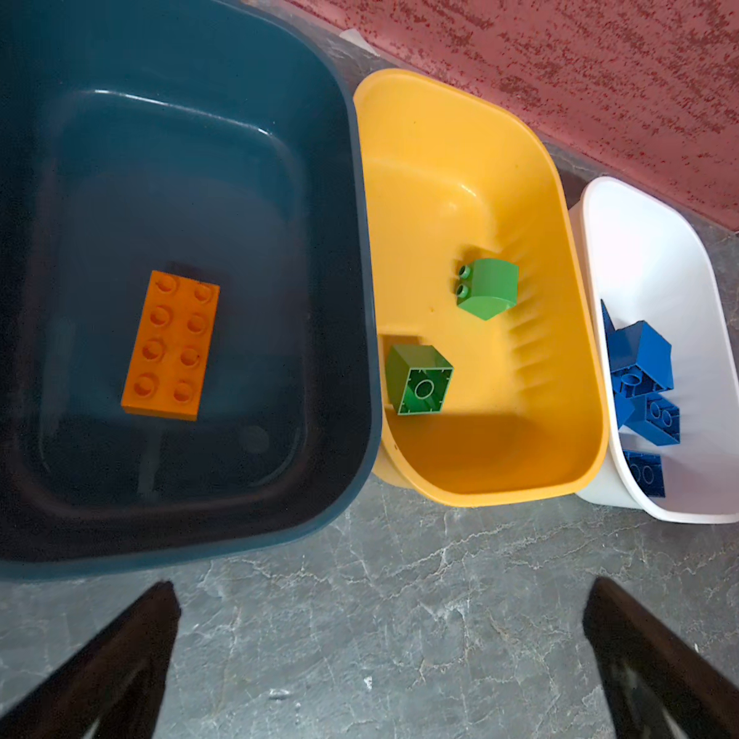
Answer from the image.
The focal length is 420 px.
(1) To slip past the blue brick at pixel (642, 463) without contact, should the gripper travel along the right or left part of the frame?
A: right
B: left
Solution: B: left
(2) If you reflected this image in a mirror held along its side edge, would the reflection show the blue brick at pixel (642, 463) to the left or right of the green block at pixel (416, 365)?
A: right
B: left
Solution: B: left
